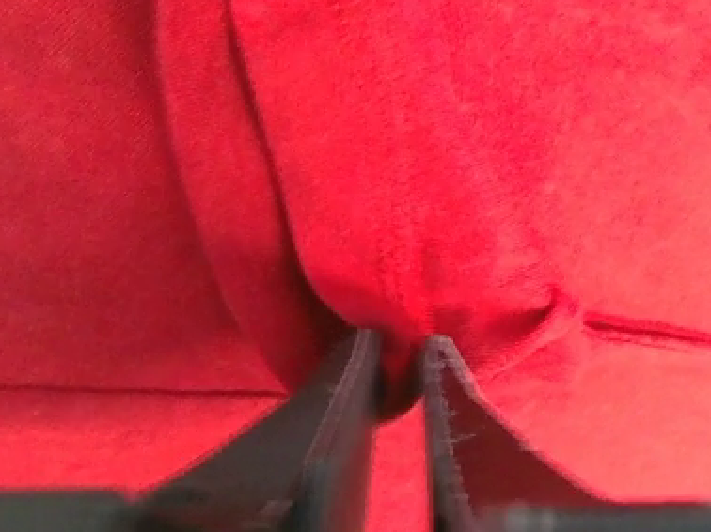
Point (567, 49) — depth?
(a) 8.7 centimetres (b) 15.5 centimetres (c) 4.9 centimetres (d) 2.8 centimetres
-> b
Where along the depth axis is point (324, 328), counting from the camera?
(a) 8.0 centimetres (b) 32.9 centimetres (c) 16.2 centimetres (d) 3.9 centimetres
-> c
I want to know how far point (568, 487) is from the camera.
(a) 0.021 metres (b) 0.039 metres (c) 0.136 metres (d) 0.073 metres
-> d
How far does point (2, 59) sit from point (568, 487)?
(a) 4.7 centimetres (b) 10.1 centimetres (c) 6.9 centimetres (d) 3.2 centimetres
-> b
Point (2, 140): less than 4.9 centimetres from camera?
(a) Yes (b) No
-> b
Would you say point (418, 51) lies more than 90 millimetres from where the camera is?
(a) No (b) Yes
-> b
